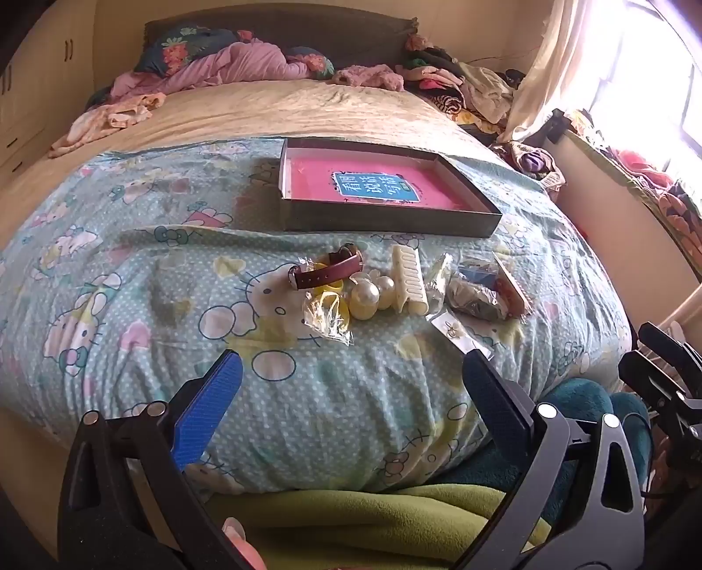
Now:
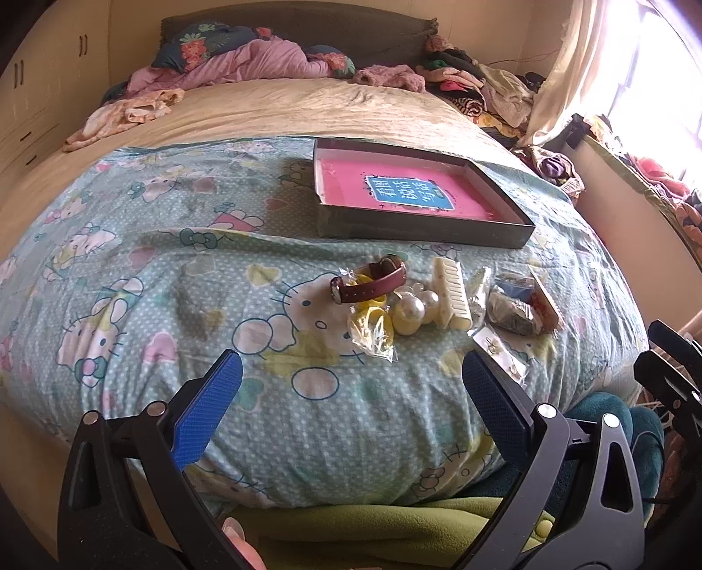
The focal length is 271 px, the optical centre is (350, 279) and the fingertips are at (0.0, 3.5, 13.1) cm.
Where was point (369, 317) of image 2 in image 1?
[323, 301]
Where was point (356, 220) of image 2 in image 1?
[319, 213]
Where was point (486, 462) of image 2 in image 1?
[453, 448]
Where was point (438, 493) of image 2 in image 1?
[406, 479]
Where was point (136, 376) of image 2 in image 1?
[114, 363]
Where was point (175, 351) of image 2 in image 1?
[148, 339]
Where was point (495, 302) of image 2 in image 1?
[456, 287]
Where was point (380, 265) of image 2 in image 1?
[339, 254]
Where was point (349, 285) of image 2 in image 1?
[304, 271]
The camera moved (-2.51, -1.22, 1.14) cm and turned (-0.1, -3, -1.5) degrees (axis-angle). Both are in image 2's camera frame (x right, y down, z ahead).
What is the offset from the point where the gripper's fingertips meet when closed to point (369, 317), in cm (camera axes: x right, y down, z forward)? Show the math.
Match in image 1: (323, 301)
Lens distortion: small
Without the rotation = (323, 301) rotated by (0.1, 3, 1.5) degrees = (337, 300)
Shift in x = 337 - 369 = -32 px
Pixels from centre = 337 - 350 = -13 px
Depth = (focal length × move right - pixels from centre × move ahead) / shift = (271 × (-2.51) - (-13) × 1.14) / (-32) = (-680.21 - (-14.82)) / (-32) = -665.39 / (-32) = 20.8 cm
Right of the camera = (x - centre x) × depth / focal length = (369 - 350) × 20.8 / 271 = 1.5 cm
Down from the camera = (y - centre y) × depth / focal length = (317 - 279) × 20.8 / 271 = 2.9 cm
Offset = (right, down, depth) - fingertips = (1.5, 2.9, 20.8) - (0.0, 3.5, 13.1) = (1.5, -0.6, 7.7) cm
Between the fingers? no
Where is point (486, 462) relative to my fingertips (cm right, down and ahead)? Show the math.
Match in image 1: (453, 448)
Lens distortion: too large to triangulate
Depth ≈ 18.2 cm
Right of the camera ≈ 12.5 cm
Down from the camera ≈ 16.7 cm
Offset = (right, down, depth) - fingertips = (12.5, 16.7, 18.2) - (0.0, 3.5, 13.1) = (12.5, 13.2, 5.1) cm
Between the fingers? no
